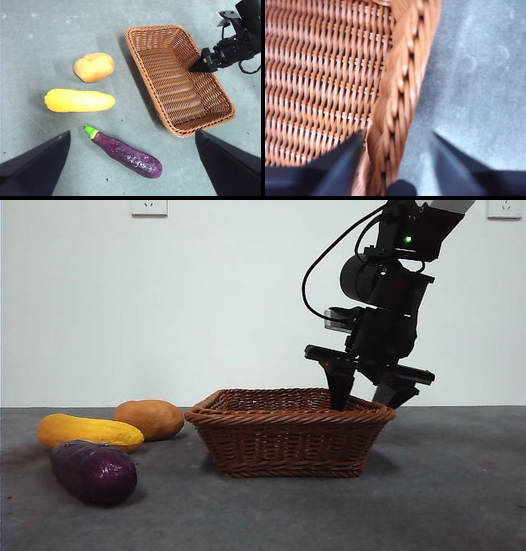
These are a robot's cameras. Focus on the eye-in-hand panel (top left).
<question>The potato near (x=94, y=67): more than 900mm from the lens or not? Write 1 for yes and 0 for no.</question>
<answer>0</answer>
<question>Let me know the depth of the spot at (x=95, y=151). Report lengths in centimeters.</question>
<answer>36.0cm</answer>
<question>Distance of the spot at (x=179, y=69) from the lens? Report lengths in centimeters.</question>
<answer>52.2cm</answer>
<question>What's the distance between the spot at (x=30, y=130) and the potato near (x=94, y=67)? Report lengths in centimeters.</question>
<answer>17.1cm</answer>
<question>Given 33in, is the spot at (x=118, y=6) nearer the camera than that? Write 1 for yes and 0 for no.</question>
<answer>1</answer>
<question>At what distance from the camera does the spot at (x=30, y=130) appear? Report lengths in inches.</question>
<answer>13.6in</answer>
